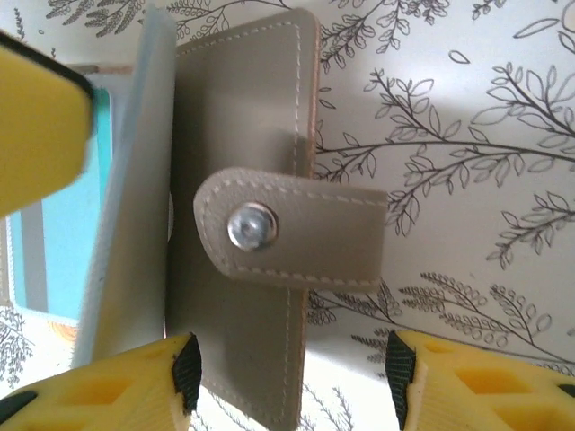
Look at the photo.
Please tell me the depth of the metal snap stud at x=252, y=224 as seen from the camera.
2.6 inches
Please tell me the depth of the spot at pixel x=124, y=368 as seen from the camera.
2.8 inches
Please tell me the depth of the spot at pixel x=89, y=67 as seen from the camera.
5.4 inches
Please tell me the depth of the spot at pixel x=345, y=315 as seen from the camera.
4.4 inches
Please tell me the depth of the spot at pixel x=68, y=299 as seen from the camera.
5.3 inches
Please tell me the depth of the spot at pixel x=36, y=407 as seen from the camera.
2.3 inches
